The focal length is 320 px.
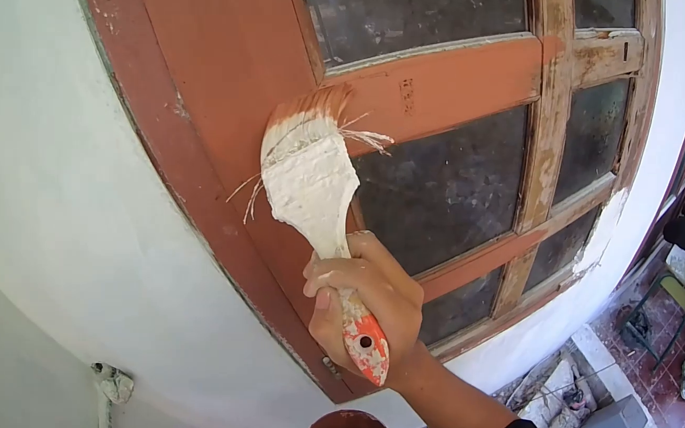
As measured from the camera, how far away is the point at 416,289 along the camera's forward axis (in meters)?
0.215

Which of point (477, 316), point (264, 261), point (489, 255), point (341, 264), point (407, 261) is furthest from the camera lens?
point (477, 316)

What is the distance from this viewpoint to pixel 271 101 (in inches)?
8.54

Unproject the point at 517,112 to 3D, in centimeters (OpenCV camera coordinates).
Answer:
(19.6, -11.1, 30.8)

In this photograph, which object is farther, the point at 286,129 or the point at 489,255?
the point at 489,255

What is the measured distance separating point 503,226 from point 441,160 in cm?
18.1

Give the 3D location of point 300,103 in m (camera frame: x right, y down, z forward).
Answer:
(-0.031, -0.081, 0.224)

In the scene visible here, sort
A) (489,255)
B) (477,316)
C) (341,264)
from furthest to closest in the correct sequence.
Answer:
(477,316) > (489,255) > (341,264)

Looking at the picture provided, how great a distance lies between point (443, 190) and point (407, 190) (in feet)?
0.151

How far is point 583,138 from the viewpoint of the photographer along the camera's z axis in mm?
371

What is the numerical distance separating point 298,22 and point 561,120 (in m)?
0.328

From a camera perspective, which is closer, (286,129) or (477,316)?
(286,129)

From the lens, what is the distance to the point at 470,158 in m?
0.325

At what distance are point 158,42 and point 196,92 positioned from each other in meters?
0.048

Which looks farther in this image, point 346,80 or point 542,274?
point 542,274

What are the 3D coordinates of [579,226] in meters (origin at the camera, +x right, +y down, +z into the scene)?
(0.479, 0.031, 0.520)

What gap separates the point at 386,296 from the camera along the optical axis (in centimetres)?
18.6

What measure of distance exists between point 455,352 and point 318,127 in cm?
63.0

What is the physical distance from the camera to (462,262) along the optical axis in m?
0.420

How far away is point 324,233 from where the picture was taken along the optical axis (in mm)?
205

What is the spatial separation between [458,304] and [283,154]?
1.402ft

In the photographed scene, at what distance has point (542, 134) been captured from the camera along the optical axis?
1.050 feet

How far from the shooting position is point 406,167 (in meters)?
0.311
